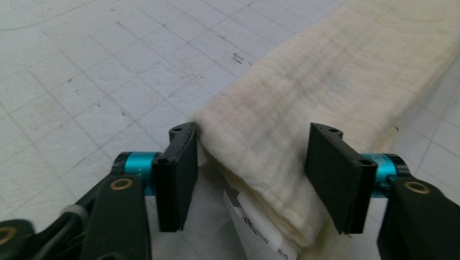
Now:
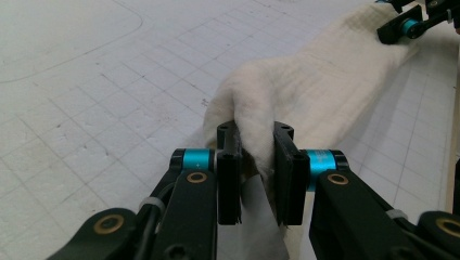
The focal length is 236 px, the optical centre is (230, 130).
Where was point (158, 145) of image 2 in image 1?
[181, 106]
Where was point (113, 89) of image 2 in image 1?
[130, 39]
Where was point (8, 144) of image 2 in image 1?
[16, 99]
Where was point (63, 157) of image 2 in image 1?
[75, 116]
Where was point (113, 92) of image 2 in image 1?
[130, 43]
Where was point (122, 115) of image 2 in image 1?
[139, 70]
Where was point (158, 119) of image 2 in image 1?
[182, 76]
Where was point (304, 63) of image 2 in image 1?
[362, 9]
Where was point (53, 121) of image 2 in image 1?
[64, 75]
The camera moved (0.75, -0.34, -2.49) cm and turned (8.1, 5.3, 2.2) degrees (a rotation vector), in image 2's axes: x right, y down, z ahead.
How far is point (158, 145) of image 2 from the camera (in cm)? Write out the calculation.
In image 1: (181, 106)
Lens distortion: small
Without the rotation = (181, 106) rotated by (-8.1, -5.3, -2.2) degrees = (158, 142)
Parallax in y = 142 - 145 = -3 px, too small to triangulate
Estimated depth: about 14.9 cm
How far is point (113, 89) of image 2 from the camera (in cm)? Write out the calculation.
In image 1: (130, 39)
Lens distortion: small
Without the rotation = (130, 39) rotated by (-8.1, -5.3, -2.2) degrees = (105, 77)
Parallax in y = 77 - 89 = -12 px
Pixels from centre = 77 - 130 = -53 px
Depth = (focal length * move down - pixels from centre * move ahead) / parallax = (236 * (-0.34) - (-53) * (-2.49)) / (-12) = (-80.24 - 131.97) / (-12) = -212.21 / (-12) = 17.7 cm
